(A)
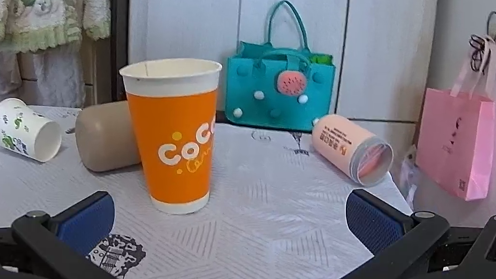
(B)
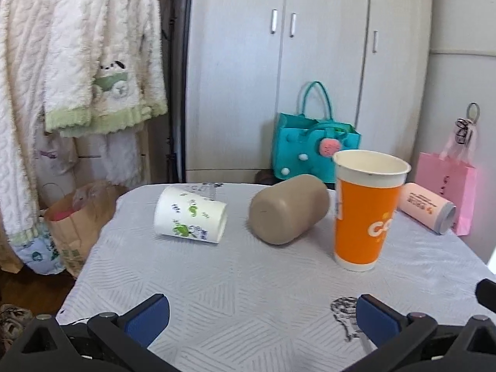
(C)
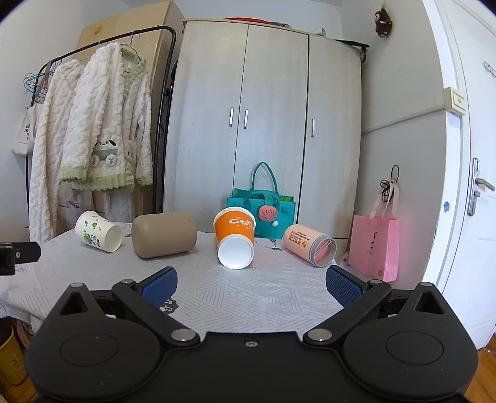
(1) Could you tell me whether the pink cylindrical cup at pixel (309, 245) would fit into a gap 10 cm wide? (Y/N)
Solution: Y
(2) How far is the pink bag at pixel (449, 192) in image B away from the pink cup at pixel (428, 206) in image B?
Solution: 62.7 cm
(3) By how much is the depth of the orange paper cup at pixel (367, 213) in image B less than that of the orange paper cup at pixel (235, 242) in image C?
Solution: 6.9 cm
